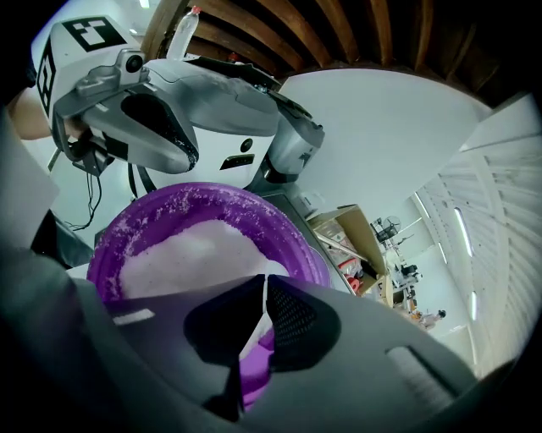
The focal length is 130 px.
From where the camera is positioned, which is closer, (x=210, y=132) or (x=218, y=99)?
(x=218, y=99)

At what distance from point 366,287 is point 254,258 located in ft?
2.839

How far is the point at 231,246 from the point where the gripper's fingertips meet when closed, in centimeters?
5.9

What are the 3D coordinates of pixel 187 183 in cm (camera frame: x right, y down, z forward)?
(-6.3, -2.2, 8.9)

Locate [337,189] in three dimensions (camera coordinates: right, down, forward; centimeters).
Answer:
(65.0, -20.8, 111.3)

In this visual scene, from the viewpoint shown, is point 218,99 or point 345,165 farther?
point 345,165

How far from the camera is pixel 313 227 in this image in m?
0.633

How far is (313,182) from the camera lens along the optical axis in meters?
1.208

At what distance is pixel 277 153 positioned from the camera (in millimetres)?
809

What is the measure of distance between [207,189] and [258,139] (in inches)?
15.14

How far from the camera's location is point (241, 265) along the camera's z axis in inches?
5.87

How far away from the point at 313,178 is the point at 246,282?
49.22 inches

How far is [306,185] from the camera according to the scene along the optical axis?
4.139ft

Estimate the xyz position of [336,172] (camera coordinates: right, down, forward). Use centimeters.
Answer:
(62.2, -35.7, 106.3)

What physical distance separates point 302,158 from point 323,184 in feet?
1.332

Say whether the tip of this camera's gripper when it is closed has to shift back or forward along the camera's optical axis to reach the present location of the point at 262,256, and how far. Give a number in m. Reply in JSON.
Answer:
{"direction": "forward", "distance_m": 0.053}

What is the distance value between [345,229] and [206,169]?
2.831 ft

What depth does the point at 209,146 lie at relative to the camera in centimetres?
29.2

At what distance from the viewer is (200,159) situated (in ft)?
0.996

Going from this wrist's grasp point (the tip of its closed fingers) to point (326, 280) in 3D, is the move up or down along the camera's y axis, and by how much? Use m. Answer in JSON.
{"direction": "down", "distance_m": 0.138}

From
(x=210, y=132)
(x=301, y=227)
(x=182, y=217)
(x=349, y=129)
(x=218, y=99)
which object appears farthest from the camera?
(x=349, y=129)

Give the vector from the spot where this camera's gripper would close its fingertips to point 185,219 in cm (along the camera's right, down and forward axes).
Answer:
(-7.5, -4.5, 0.8)

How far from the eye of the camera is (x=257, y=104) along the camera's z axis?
28.7 cm

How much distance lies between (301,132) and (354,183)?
0.690 m

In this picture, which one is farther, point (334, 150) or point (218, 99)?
point (334, 150)

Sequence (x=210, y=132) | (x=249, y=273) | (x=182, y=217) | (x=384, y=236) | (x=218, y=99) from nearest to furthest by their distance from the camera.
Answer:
(x=182, y=217) → (x=249, y=273) → (x=218, y=99) → (x=210, y=132) → (x=384, y=236)

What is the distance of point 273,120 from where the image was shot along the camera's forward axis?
39.6 centimetres
